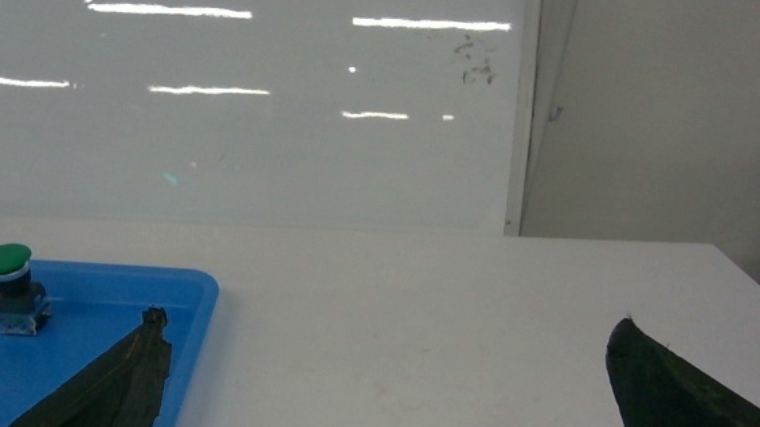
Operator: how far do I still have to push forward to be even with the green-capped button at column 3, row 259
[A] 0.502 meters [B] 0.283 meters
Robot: [B] 0.283 meters
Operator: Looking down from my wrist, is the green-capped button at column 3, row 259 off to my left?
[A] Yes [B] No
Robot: [A] Yes
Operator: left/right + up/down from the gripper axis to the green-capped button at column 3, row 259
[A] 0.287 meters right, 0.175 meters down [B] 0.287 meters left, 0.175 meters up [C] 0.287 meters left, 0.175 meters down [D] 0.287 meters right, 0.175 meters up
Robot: [C] 0.287 meters left, 0.175 meters down
